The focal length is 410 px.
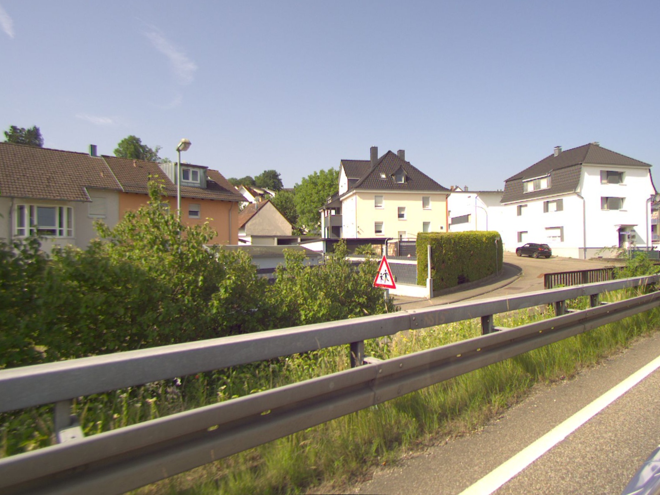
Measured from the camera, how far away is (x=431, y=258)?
22.8 m

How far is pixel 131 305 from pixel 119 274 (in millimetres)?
409

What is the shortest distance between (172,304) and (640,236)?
5379 centimetres

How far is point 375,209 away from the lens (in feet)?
143

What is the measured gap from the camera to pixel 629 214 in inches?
1738

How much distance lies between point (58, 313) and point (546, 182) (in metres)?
52.3

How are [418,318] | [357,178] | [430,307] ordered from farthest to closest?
1. [357,178]
2. [430,307]
3. [418,318]

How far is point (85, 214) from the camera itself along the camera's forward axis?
25.3m

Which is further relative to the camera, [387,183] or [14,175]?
[387,183]

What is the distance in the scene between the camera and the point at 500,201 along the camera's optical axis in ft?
211

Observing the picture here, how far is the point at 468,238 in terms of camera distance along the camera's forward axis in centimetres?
2565

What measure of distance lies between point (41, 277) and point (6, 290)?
332 millimetres

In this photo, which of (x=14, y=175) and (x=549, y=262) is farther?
(x=549, y=262)

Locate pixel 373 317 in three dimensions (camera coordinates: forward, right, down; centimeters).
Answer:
(1809, 196, 297)

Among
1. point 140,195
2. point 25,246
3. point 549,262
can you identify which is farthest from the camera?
point 549,262

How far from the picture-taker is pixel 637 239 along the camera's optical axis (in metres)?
44.2

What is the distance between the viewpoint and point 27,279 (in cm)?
392

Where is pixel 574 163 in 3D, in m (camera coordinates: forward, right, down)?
(43.57, 26.64, -8.72)

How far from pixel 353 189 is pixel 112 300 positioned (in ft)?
131

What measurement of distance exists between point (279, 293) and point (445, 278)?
1916cm

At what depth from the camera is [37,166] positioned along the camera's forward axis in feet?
80.9

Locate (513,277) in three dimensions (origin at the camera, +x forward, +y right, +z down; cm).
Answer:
(2883, 1311, 209)
